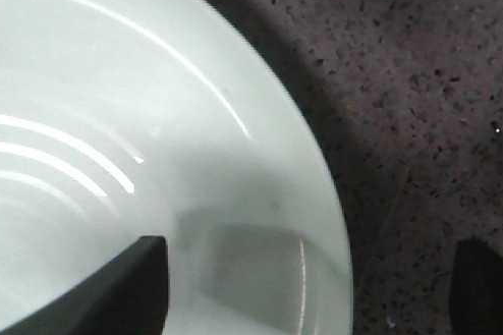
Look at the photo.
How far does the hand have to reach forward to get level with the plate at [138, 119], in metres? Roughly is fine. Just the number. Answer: 0.03
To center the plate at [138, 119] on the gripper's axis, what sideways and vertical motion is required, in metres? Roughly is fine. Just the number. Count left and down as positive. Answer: (0.05, -0.03)
